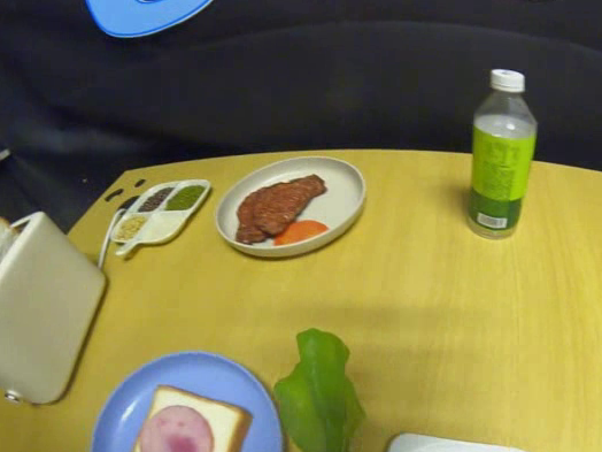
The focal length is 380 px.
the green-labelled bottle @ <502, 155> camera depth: 0.308 metres
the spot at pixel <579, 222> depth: 0.385 metres
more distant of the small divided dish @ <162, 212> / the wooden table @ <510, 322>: the small divided dish
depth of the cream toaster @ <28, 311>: 0.326 metres
